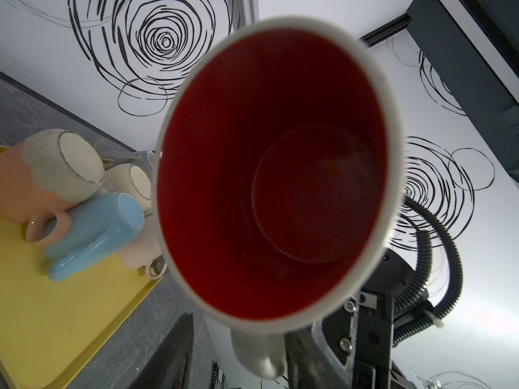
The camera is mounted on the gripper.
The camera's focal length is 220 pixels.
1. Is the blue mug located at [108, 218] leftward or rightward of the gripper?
Left, I think.
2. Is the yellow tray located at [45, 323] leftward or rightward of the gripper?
Left, I think.
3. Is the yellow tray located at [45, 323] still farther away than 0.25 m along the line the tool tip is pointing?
No
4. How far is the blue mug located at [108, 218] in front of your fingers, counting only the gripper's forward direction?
181 mm in the pointing direction.
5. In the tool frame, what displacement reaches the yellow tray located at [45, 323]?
Move 217 mm left, 140 mm down and 101 mm forward.
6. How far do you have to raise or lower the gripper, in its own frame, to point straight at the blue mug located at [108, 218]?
The up/down offset of the blue mug located at [108, 218] from the tool axis, in the gripper's own frame, is 59 mm down.
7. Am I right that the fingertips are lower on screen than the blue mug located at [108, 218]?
Yes.
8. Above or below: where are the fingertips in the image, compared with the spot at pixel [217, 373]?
In the image, the fingertips are above the spot at pixel [217, 373].
